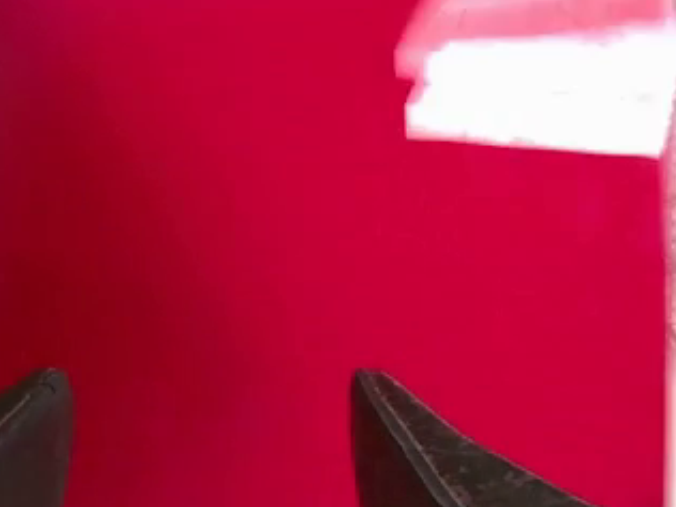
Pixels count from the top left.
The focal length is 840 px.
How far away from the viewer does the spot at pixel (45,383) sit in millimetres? roughly 131 millimetres
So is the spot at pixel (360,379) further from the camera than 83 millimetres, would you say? yes
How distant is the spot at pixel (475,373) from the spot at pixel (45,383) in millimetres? roughly 136 millimetres
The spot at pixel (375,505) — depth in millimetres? roughly 125 millimetres
